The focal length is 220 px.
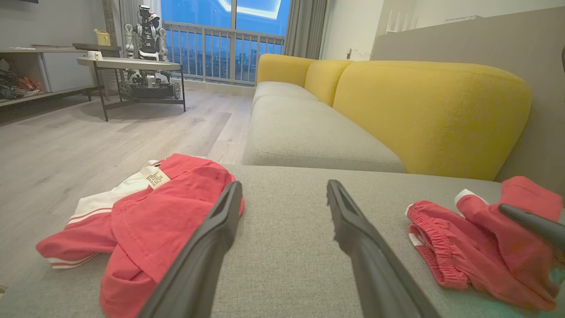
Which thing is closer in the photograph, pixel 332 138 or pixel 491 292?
pixel 491 292

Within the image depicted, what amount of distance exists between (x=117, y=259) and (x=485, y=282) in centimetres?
39.6

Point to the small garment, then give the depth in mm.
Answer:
(477, 247), 250 mm

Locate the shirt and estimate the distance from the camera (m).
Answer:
[149,221], 0.251 m

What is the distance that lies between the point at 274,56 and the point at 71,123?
2.020 metres

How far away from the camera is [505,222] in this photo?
0.229 m

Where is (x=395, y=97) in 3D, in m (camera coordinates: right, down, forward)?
(0.463, -0.220, 0.868)

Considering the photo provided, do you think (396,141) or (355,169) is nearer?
(355,169)

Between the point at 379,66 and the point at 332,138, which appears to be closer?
the point at 332,138

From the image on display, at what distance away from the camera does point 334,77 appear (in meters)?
1.598

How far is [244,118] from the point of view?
2.167m

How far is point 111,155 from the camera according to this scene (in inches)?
47.35

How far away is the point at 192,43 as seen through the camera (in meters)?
3.279

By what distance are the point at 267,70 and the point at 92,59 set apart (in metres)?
1.645

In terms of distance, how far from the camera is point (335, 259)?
0.272 m

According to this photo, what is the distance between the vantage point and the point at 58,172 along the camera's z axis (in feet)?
3.276

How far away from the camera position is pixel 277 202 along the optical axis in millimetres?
368

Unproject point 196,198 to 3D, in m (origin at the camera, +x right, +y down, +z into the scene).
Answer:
(-0.117, 0.065, 0.301)

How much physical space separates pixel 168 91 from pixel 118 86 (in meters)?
0.476
